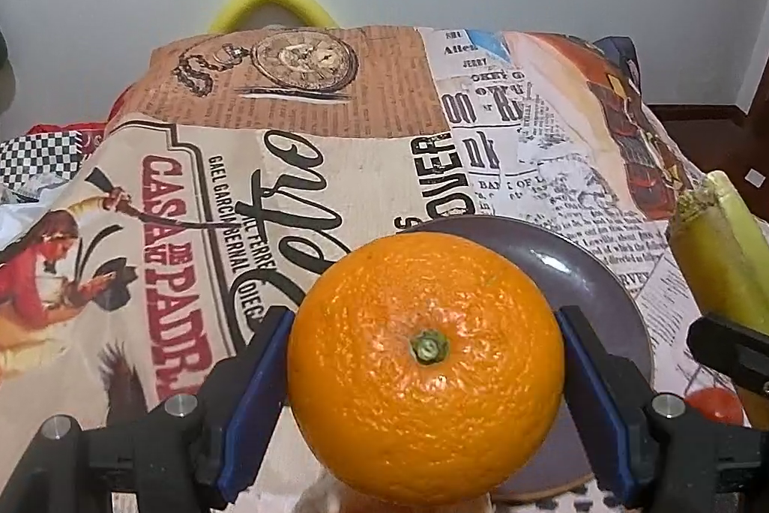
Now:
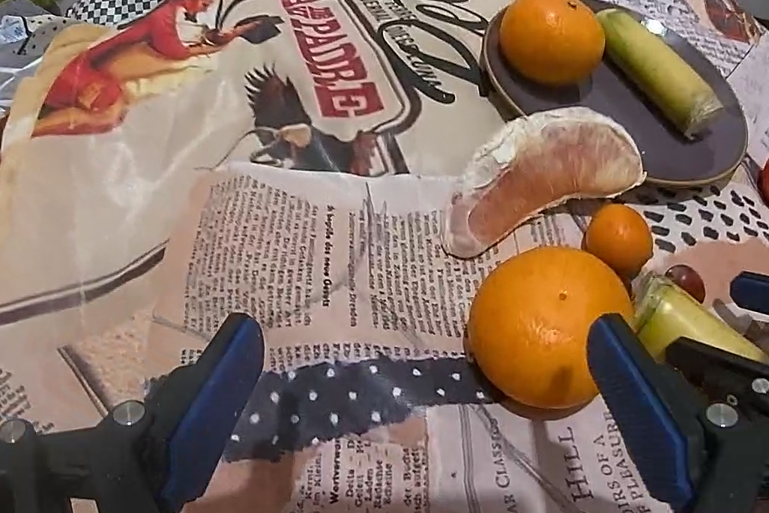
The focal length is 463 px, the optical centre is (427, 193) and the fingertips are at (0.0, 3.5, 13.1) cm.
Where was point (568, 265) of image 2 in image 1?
out of view
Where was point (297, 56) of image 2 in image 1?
[145, 335]
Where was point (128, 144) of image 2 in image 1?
[6, 419]
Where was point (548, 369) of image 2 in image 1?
out of view
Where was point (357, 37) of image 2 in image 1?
[209, 301]
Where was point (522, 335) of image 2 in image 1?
out of view
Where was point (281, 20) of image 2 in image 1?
[135, 275]
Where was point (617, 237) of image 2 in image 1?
out of view
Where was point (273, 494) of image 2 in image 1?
out of view
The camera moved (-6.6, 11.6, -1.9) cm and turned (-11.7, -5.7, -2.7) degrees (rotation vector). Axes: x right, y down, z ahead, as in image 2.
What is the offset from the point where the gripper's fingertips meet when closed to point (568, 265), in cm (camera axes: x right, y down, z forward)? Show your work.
Match in image 1: out of view, so can't triangulate
Estimated depth ≈ 16.3 cm
Right of the camera ≈ 5.2 cm
Down from the camera ≈ 2.6 cm
From the fingertips = (right, down, depth) - fingertips = (5.2, 2.6, 16.3) - (0.0, 3.5, 13.1) = (5.2, -0.9, 3.2) cm
Between the fingers? no
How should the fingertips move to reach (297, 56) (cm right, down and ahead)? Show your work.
Match in image 1: (145, 335)
Lens distortion: too large to triangulate
Estimated depth ≈ 27.9 cm
Right of the camera ≈ -8.3 cm
Down from the camera ≈ -8.8 cm
From the fingertips = (right, down, depth) - fingertips = (-8.3, -8.8, 27.9) - (0.0, 3.5, 13.1) = (-8.3, -12.3, 14.8) cm
Between the fingers? no
